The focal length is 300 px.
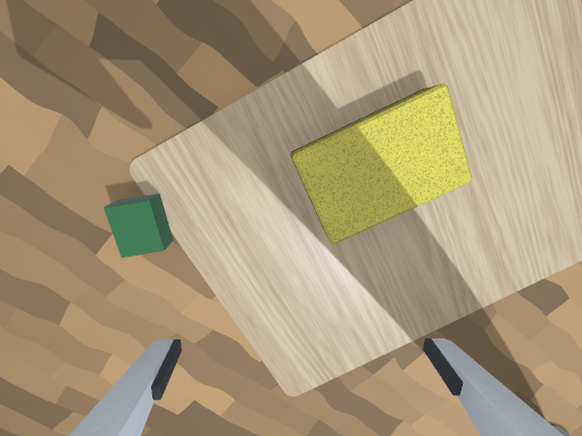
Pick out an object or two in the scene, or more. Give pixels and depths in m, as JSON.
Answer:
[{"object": "sponge", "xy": [384, 164], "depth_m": 0.200}, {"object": "block", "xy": [139, 225], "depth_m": 0.204}]

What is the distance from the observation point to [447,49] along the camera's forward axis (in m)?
0.21

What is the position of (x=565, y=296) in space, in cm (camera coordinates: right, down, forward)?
(25.8, 7.4, 27.8)

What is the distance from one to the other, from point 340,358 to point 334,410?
0.217ft

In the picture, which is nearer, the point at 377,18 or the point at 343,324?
the point at 377,18

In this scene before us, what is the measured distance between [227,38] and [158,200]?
0.400 feet

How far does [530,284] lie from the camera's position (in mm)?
268

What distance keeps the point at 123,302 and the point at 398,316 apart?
0.784 feet

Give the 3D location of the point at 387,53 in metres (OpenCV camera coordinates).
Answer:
(0.066, -0.114, 0.205)

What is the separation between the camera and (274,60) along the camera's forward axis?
0.667 ft

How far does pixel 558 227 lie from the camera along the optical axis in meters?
0.25

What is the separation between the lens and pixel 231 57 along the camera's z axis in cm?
20.1

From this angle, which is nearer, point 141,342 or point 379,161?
point 379,161

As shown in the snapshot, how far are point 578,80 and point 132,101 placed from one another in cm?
32.3

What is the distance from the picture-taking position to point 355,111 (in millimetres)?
214

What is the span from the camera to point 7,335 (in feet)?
0.82

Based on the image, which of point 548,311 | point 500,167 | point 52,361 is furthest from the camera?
point 548,311

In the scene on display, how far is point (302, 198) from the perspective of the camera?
230 millimetres
